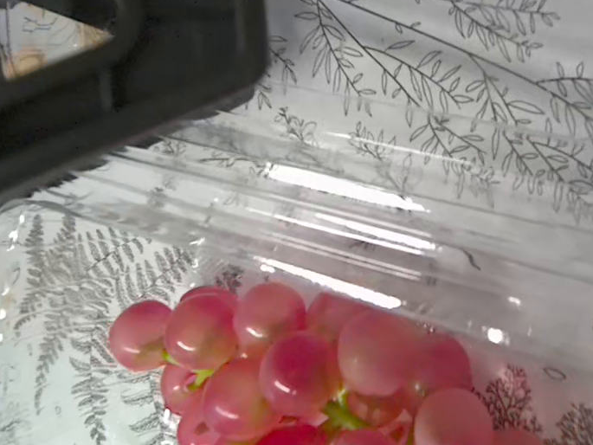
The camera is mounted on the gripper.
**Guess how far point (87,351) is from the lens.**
It's roughly 24.2 centimeters from the lens.

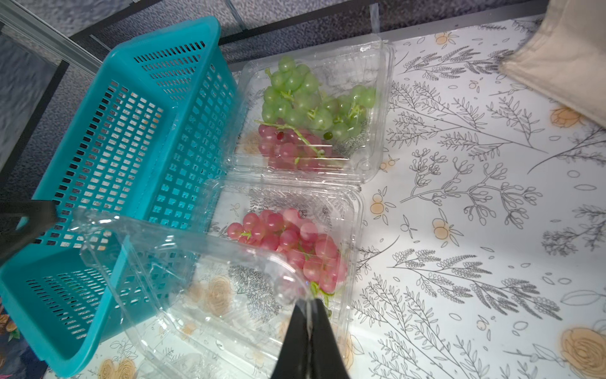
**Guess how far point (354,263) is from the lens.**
It's roughly 21.1 centimeters from the lens.

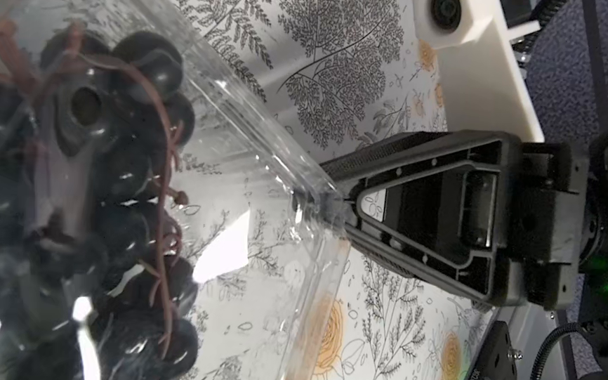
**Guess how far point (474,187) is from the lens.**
It's roughly 18.9 centimeters from the lens.

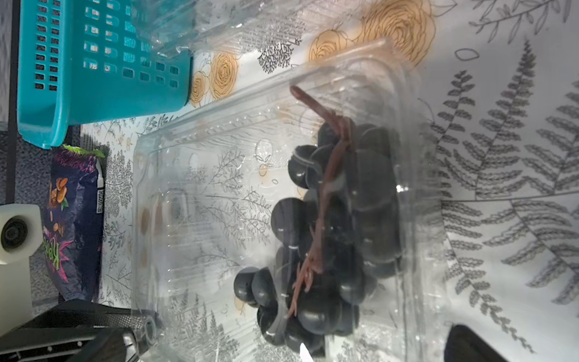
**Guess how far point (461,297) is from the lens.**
It's roughly 13.9 centimeters from the lens.

